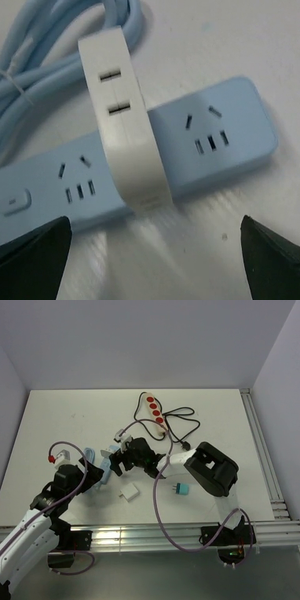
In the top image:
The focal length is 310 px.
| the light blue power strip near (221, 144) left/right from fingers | right by 0.032 m |
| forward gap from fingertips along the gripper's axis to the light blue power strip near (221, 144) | 0.029 m |
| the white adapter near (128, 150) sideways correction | left by 0.006 m |
